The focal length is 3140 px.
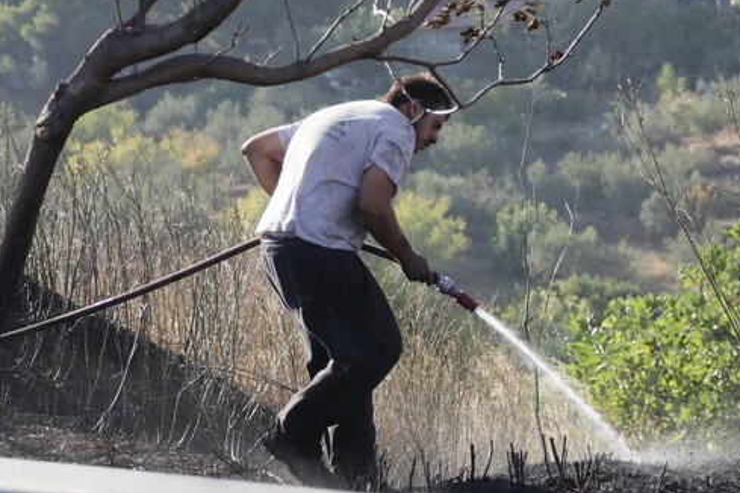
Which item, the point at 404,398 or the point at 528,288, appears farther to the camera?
the point at 404,398

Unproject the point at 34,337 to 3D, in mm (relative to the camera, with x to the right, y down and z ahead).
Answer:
(-1590, 433, 14845)

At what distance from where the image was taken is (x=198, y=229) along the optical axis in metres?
16.9

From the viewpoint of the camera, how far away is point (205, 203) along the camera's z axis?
18499 millimetres

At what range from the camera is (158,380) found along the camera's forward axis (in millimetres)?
14823

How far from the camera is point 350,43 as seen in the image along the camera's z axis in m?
10.3

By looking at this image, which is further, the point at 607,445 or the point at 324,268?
the point at 607,445

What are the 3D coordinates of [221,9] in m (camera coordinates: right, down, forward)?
(-0.45, -0.73, 9.61)

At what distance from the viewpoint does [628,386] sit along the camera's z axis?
16.0 meters

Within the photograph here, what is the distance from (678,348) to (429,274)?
4.75 meters

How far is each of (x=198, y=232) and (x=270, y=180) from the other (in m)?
4.91

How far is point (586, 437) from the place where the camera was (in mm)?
15574

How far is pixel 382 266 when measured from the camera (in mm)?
22735

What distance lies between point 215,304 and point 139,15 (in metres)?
4.42

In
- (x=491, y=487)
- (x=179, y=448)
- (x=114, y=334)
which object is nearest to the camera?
(x=491, y=487)

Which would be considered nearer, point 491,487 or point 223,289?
point 491,487

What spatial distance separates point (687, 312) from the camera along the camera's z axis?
15.3 meters

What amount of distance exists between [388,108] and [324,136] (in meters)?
0.27

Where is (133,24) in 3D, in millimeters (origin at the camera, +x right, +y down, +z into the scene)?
(-755, -709, 10021)

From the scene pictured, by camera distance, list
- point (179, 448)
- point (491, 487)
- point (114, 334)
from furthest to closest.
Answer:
point (114, 334) > point (179, 448) > point (491, 487)

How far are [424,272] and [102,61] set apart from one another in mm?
1716

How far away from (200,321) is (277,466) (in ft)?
5.89

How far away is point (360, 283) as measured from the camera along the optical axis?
10.9 metres
